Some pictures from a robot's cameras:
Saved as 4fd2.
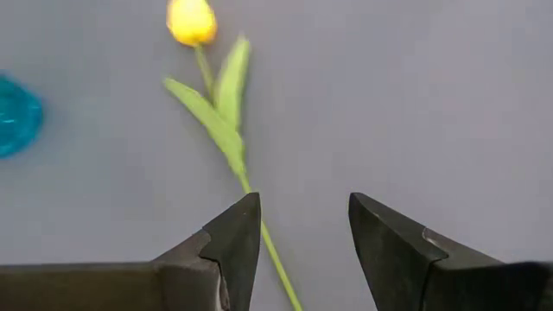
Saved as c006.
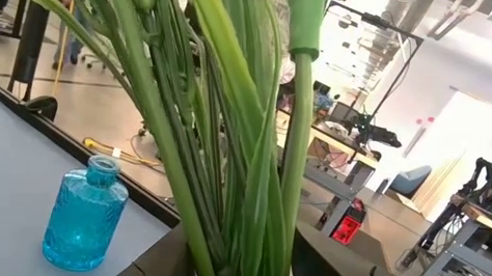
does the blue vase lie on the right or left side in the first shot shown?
left
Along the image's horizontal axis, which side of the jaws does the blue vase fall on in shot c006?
left
